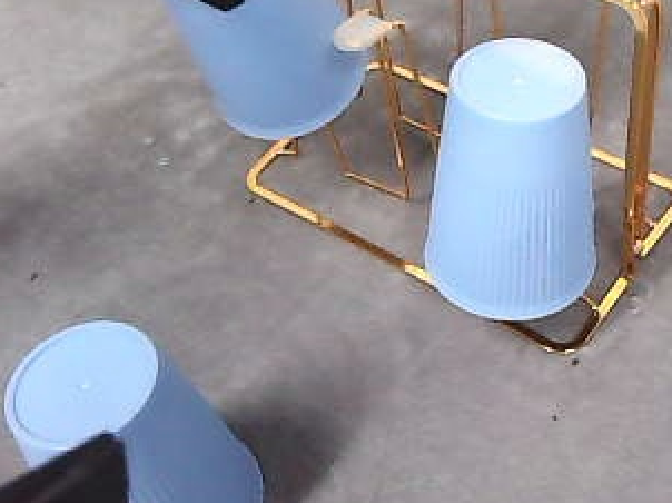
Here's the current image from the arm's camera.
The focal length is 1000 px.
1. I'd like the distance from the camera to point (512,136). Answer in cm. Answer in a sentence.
From the lens, point (512,136) is about 38.4 cm away.
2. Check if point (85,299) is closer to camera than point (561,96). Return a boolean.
False
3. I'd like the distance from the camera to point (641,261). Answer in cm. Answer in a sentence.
The estimated depth of point (641,261) from the camera is 50.8 cm.
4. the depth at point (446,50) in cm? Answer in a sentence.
Relative to the camera, point (446,50) sits at a depth of 64.8 cm.
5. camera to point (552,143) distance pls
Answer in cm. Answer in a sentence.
Point (552,143) appears at a camera distance of 38.5 cm.
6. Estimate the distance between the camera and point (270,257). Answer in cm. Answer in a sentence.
The range from the camera to point (270,257) is 56.2 cm.
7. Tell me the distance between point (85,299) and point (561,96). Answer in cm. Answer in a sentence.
The real-world distance between point (85,299) and point (561,96) is approximately 29.9 cm.
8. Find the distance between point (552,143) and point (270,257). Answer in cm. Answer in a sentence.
Taking depth into account, point (552,143) and point (270,257) are 21.8 cm apart.
